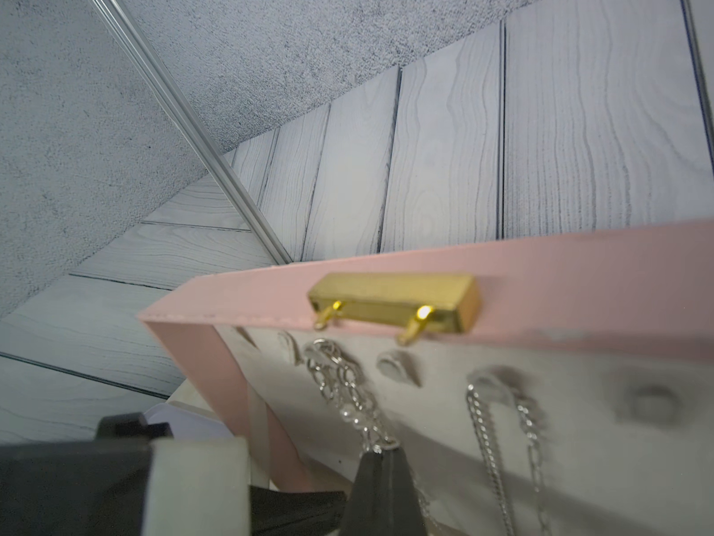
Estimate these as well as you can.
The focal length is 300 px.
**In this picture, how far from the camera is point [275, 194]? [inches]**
24.9 inches.

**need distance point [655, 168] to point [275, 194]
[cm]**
57.9 centimeters.

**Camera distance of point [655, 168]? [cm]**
26.9 centimeters.

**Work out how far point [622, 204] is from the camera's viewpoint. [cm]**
29.5 centimeters.

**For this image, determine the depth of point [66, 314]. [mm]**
485 millimeters.

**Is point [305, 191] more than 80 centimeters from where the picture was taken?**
No.

